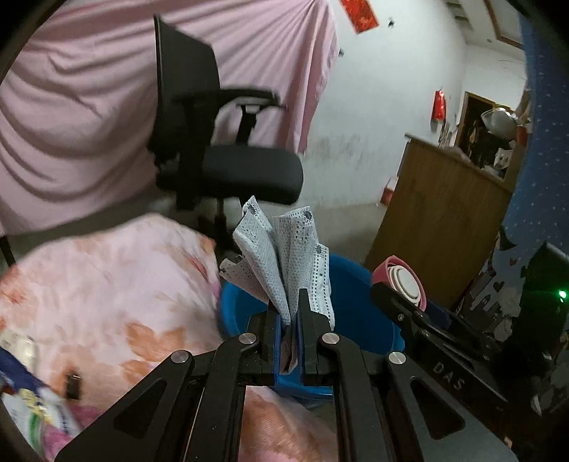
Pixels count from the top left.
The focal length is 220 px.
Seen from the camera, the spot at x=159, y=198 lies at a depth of 89.3 centimetres.
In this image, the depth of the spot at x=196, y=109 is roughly 35.8 centimetres.
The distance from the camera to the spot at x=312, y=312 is 9.5 centimetres.
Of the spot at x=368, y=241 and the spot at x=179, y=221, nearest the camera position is the spot at x=179, y=221.
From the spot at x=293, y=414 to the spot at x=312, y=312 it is 13.8 centimetres.
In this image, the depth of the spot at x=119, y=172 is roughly 68.4 centimetres.
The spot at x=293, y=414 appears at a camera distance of 15.2 centimetres.
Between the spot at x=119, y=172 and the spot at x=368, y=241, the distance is 149.1 centimetres.
